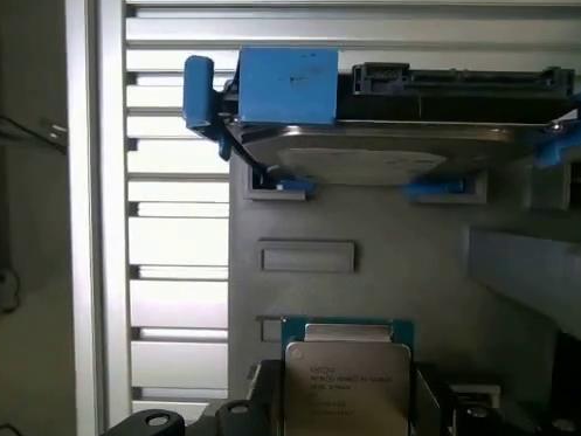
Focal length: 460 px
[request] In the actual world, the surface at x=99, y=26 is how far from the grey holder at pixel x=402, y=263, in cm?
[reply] About 23.5 cm
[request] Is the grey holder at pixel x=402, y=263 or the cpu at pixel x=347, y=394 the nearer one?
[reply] The cpu
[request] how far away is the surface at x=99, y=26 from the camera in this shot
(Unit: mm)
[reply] About 292 mm
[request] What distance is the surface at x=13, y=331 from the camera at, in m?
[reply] About 1.156 m
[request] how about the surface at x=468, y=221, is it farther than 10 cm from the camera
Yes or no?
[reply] Yes
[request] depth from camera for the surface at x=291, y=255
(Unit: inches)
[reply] About 10.5 in
